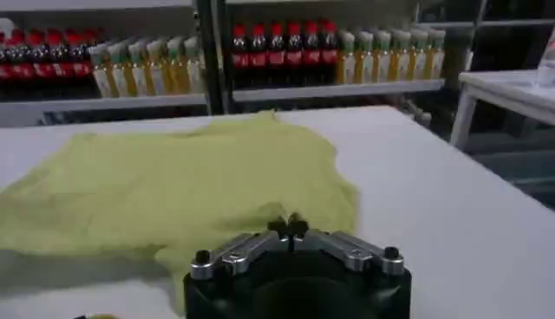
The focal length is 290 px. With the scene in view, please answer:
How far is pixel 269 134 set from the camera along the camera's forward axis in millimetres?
590

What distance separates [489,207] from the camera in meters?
0.362

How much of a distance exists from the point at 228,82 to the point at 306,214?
920 millimetres

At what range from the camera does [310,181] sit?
42.6 centimetres

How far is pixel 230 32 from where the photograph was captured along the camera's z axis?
110.8 cm

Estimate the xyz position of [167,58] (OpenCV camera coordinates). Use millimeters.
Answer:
(-451, -424, 1138)

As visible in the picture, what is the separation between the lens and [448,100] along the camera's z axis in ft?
3.980

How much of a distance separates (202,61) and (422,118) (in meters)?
0.969

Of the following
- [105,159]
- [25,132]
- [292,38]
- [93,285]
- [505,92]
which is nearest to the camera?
[93,285]

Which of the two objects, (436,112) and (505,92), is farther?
(436,112)

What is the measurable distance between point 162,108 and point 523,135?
2.503 meters

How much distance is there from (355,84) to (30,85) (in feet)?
4.289

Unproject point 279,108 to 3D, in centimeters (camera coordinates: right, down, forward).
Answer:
(-0.6, -27.1, 138.8)

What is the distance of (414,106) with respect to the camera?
54.48 inches

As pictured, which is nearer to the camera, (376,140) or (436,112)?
(376,140)

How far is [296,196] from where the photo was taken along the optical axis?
0.393 metres

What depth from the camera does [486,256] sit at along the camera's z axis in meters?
0.292

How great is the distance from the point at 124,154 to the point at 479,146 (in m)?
2.428

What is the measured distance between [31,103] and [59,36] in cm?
28.4

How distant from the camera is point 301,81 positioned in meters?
1.201

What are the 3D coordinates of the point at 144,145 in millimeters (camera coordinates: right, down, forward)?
(-268, -39, 561)

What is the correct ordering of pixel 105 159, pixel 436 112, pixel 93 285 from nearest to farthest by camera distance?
1. pixel 93 285
2. pixel 105 159
3. pixel 436 112

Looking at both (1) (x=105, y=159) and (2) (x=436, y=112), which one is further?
(2) (x=436, y=112)
